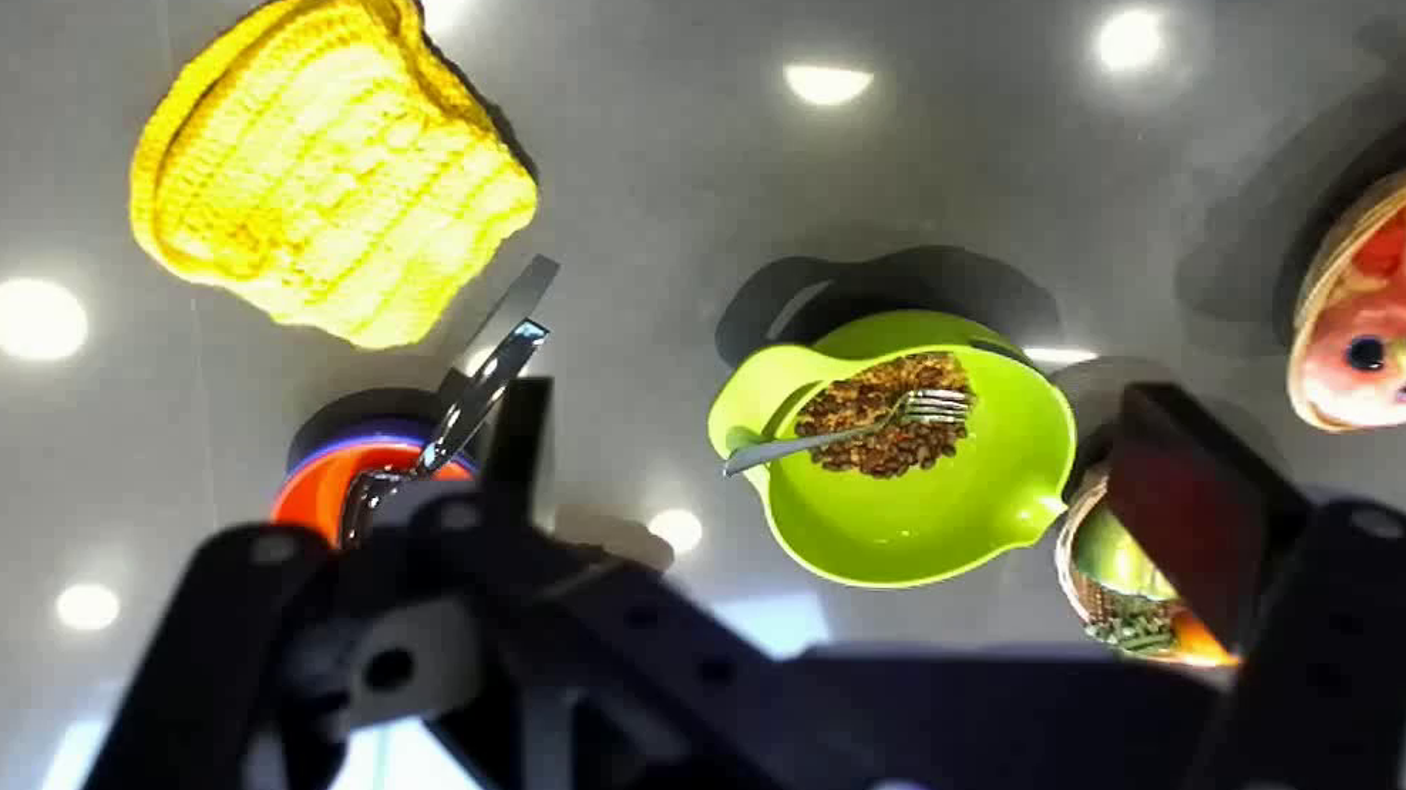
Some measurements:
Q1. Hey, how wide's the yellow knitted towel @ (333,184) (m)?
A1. About 0.177 m

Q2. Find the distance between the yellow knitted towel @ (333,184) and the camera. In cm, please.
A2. About 54.0 cm

